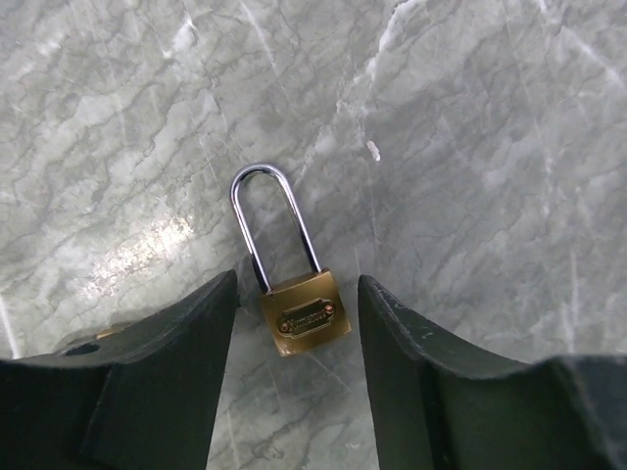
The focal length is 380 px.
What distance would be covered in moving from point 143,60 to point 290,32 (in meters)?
0.057

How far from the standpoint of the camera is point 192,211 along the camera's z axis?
0.150 meters

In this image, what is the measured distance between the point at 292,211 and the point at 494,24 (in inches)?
4.39

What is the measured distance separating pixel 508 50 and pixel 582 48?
32 mm

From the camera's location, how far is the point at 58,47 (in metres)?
0.140

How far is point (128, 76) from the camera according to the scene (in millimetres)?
143

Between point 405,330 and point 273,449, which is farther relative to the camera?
point 273,449

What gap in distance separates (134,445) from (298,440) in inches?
4.30

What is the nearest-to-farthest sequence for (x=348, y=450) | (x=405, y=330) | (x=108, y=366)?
1. (x=108, y=366)
2. (x=405, y=330)
3. (x=348, y=450)

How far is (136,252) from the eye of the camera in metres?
0.149

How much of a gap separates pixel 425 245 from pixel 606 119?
0.095m

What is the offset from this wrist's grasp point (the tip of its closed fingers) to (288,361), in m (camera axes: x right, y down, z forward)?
(-0.004, 0.034, 0.010)

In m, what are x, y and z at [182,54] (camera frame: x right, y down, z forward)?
(-0.049, -0.069, 0.144)

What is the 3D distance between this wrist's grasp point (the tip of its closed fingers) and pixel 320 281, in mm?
10

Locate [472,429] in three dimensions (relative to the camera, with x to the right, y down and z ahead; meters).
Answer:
(0.022, 0.027, 0.053)

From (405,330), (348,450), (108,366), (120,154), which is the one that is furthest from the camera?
(348,450)

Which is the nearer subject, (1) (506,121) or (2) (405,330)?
(2) (405,330)

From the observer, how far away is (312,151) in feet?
0.498

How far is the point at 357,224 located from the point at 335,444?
0.095 m

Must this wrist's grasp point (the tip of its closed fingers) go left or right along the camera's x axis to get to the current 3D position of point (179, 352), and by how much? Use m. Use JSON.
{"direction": "left", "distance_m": 0.025}

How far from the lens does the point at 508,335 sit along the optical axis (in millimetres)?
167

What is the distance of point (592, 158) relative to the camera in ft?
0.535

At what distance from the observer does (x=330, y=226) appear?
0.510 ft

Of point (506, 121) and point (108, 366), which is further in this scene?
point (506, 121)

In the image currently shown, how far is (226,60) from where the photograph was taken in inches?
5.73

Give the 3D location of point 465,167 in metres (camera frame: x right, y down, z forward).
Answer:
(0.064, -0.029, 0.158)

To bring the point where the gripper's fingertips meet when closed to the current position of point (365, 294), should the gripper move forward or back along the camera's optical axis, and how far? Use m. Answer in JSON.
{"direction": "back", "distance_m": 0.020}
